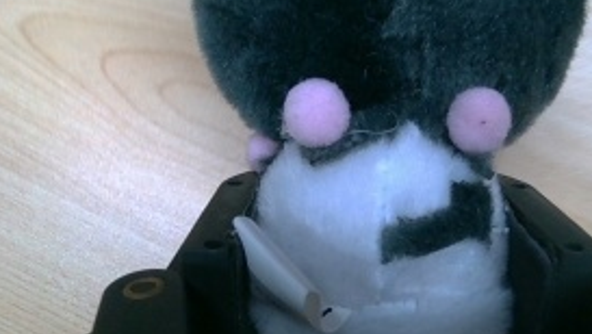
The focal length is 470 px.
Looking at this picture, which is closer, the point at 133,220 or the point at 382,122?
the point at 382,122

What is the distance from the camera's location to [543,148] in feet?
0.45

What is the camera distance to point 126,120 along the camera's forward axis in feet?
0.52

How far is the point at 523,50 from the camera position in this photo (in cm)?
6.6

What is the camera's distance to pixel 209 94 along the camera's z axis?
0.15 m

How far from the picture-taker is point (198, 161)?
154 millimetres

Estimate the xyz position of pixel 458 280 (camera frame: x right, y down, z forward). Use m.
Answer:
(0.026, 0.018, 0.072)

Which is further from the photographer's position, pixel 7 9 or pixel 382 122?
pixel 7 9

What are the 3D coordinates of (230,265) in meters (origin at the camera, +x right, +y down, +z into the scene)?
(-0.010, 0.016, 0.075)

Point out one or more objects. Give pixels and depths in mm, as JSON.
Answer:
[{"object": "wooden table", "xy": [7, 148], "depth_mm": 164}, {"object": "white label", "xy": [289, 280], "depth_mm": 74}, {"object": "small plush toy", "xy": [395, 20], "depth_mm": 66}]

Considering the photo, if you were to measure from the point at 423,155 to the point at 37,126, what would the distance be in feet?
0.46

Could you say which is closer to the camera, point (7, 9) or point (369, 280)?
point (369, 280)

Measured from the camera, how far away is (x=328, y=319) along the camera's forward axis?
2.86 inches

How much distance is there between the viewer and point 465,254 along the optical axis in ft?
0.24

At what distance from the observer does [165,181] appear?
15.6cm

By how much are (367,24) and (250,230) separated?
38 millimetres

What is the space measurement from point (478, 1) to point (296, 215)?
42 millimetres
